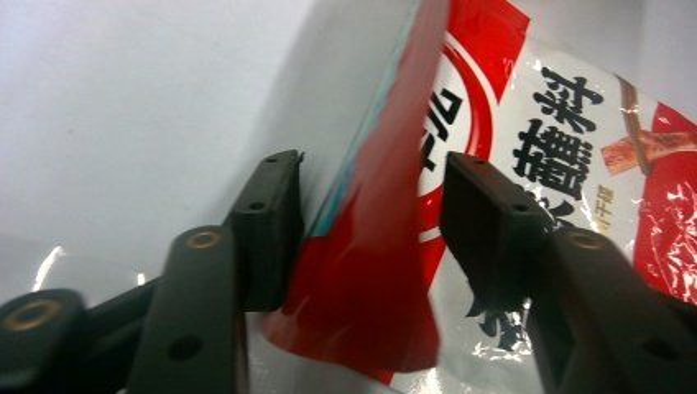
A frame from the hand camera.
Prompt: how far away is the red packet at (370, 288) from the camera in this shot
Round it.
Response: 8cm

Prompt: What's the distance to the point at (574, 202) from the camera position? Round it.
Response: 12cm

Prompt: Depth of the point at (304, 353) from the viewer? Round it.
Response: 8cm

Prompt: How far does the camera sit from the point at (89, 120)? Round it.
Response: 10cm

